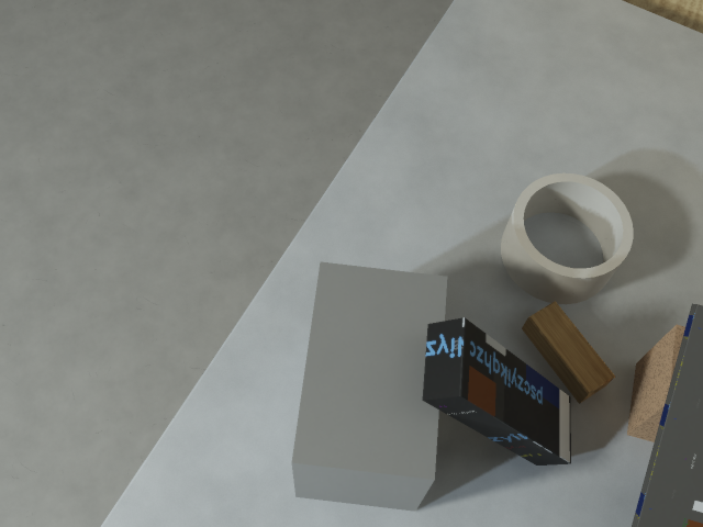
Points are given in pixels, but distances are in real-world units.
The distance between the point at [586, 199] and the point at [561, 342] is 4.9 inches.
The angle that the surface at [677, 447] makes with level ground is 27 degrees.
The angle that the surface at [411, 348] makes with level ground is 0 degrees.
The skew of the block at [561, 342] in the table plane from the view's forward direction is 37 degrees.
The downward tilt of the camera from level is 63 degrees.
